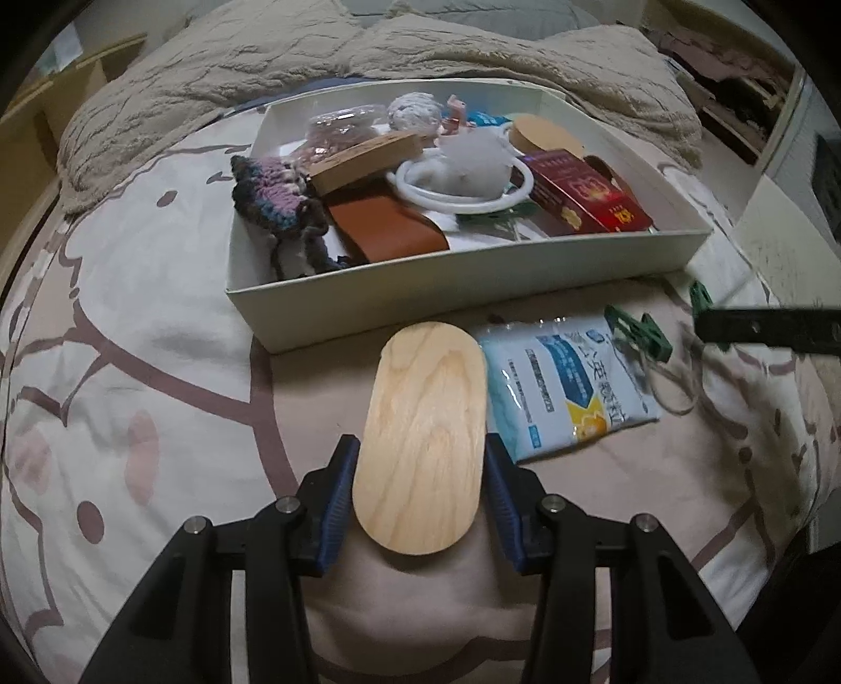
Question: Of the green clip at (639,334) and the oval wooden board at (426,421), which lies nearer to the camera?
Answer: It's the oval wooden board.

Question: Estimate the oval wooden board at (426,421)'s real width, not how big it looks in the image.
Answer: Roughly 1.7 inches.

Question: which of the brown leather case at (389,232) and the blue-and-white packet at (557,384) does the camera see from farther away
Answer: The brown leather case.

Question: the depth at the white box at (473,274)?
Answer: 5.2 inches or so.

